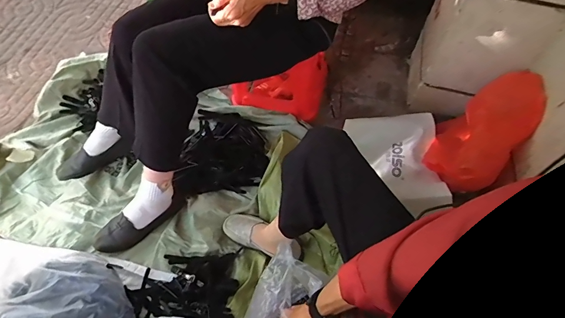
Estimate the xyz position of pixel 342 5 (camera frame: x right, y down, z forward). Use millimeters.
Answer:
(127, -325, 708)

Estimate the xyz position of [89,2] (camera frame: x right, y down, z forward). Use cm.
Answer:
(-81.6, -66.2, 141.8)

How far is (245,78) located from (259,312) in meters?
0.51

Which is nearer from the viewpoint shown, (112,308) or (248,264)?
(112,308)

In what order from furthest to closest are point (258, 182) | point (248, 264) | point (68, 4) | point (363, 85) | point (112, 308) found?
point (68, 4)
point (363, 85)
point (258, 182)
point (248, 264)
point (112, 308)

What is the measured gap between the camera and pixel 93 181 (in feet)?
3.22

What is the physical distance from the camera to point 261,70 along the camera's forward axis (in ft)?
2.61

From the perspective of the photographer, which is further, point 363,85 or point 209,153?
point 363,85

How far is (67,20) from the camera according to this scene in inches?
53.54

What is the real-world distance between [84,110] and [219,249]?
0.67m

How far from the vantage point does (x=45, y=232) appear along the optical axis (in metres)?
0.90

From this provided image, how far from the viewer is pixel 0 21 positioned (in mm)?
1329

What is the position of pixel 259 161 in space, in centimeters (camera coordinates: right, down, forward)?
(-7.0, 0.8, 100.2)

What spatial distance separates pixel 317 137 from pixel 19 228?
859 millimetres

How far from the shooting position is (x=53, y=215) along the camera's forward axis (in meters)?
0.93

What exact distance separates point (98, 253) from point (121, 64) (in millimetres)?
480

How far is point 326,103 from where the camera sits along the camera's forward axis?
1.15m

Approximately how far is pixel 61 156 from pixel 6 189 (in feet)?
0.54

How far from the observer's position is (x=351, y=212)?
0.55 m

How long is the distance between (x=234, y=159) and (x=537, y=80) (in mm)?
798

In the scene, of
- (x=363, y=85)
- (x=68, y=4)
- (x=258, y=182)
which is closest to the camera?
(x=258, y=182)

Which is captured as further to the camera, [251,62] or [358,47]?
[358,47]

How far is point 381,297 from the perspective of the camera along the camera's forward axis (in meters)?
0.43
